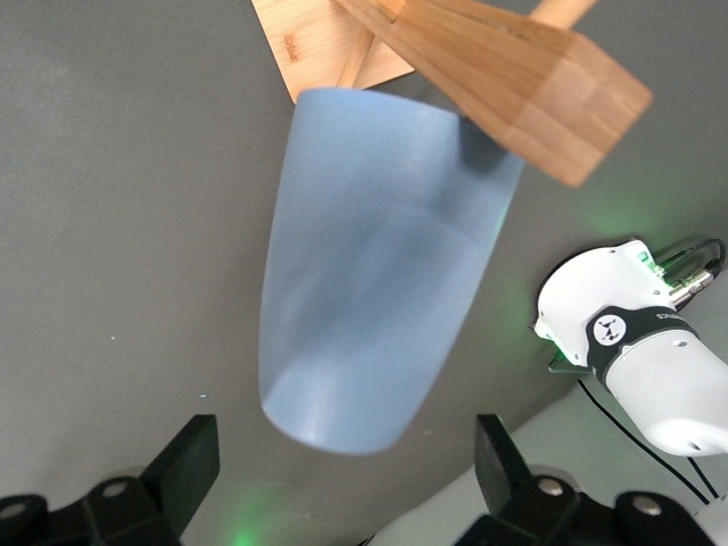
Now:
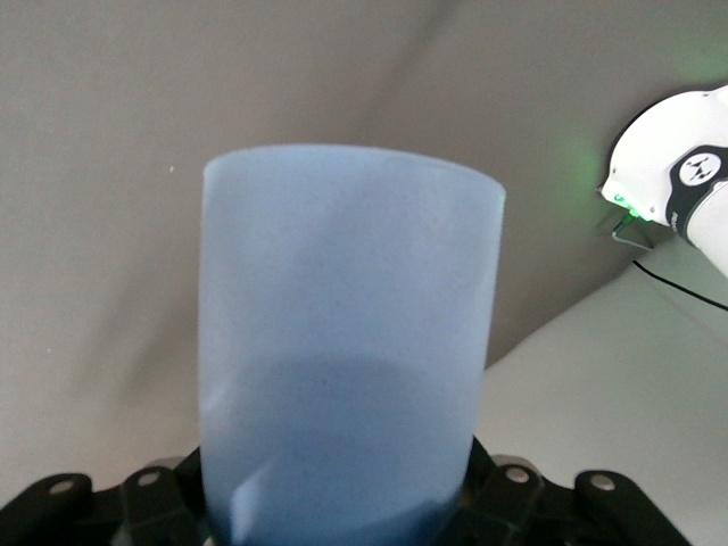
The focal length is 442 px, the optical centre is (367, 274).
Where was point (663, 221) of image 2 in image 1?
[587, 368]
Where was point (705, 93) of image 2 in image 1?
[613, 249]
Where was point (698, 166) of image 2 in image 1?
[608, 327]
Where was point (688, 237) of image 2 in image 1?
[608, 388]
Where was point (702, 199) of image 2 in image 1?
[614, 359]
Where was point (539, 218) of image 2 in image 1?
[481, 350]
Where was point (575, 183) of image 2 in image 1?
[510, 320]
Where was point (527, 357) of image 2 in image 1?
hidden
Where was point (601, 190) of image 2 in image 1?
[533, 327]
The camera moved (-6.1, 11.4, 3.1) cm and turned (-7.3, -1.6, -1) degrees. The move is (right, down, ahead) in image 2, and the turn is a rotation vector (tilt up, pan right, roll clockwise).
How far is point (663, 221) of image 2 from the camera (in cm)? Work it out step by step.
In image 1: (587, 368)
Lens distortion: small
With the camera's turn undone = (587, 368) rotated by (7.3, 1.6, 1) degrees = (597, 315)
Parallax in y = 315 - 221 = 94 px
Pixels from centre = 315 - 274 = 41 px
Depth = (focal length * move down - pixels from centre * move ahead) / parallax = (442 * 11.4 - 41 * 3.1) / 94 = (5038.8 - 127.1) / 94 = 4911.7 / 94 = 52.3 cm
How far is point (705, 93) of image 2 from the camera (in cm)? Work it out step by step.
In image 1: (613, 249)
Lens distortion: small
With the camera's turn undone = (613, 249) rotated by (7.3, 1.6, 1) degrees = (634, 195)
Parallax in y = 195 - 93 = 102 px
Pixels from centre = 195 - 274 = -79 px
Depth = (focal length * move down - pixels from centre * move ahead) / parallax = (442 * 11.4 - (-79) * 3.1) / 102 = (5038.8 - (-244.9)) / 102 = 5283.7 / 102 = 51.8 cm
